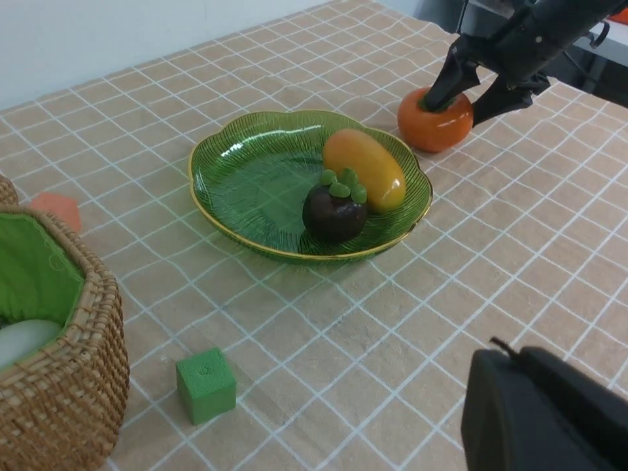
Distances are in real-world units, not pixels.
The Euclidean distance from the point at 515,339 to the point at 451,229 measures 0.153m.
The point at 515,339 lies at roughly 0.542m from the camera.
In this image, the depth of the point at 209,283 is roughly 0.548m.
